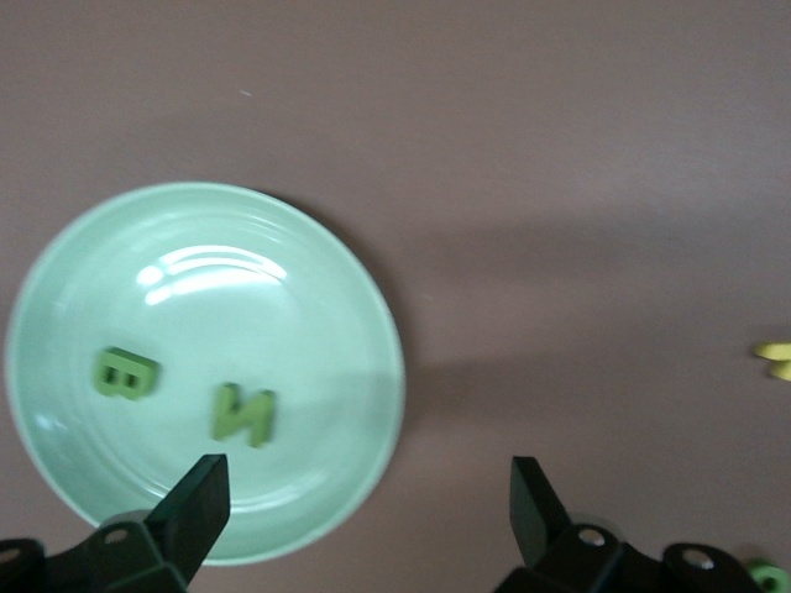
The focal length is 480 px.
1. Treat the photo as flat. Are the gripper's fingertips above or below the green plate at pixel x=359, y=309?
below
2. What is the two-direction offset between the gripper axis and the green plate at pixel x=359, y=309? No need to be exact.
1 centimetre to the left and 5 centimetres up
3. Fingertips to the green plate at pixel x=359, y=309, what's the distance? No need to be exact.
10 centimetres
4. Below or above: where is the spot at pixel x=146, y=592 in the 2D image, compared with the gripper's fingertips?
below
